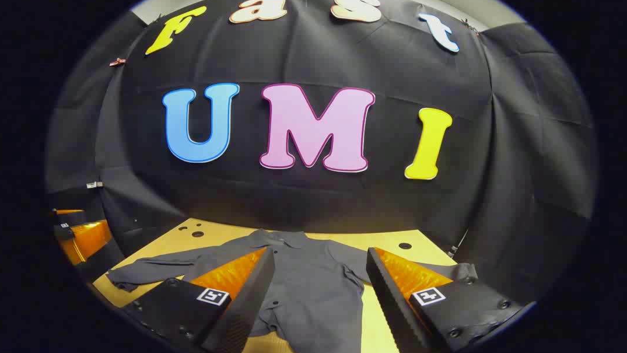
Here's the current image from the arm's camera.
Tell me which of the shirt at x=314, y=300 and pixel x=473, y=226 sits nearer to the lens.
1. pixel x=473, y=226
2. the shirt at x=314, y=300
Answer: 2.
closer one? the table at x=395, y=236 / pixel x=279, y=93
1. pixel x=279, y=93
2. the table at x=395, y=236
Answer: 1.
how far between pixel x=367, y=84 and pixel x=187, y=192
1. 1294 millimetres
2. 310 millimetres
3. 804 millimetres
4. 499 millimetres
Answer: 3.
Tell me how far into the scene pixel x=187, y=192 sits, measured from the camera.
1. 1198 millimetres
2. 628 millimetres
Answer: 2.
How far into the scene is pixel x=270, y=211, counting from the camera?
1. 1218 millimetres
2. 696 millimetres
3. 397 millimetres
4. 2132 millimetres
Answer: 2.
